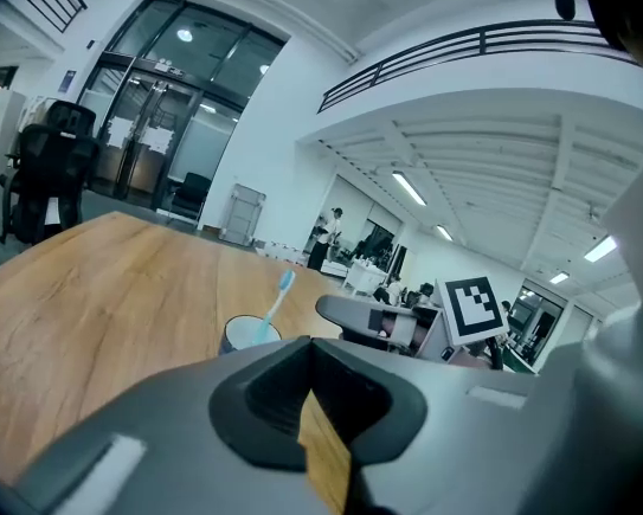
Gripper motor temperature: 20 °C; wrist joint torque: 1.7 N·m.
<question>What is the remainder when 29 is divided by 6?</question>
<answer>The remainder is 5.</answer>
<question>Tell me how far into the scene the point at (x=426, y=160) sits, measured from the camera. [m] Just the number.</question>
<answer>2.39</answer>
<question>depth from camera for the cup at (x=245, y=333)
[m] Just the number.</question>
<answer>0.20</answer>
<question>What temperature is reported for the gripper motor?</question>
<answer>The gripper motor temperature is reported as 20 °C.</answer>
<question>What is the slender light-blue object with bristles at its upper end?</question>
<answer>It is a toothbrush.</answer>
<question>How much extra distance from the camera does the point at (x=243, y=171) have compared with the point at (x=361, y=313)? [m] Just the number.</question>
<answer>2.86</answer>
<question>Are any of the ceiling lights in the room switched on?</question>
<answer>Yes, they are.</answer>
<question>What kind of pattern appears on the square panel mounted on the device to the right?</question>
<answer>A black-and-white blocky marker pattern.</answer>
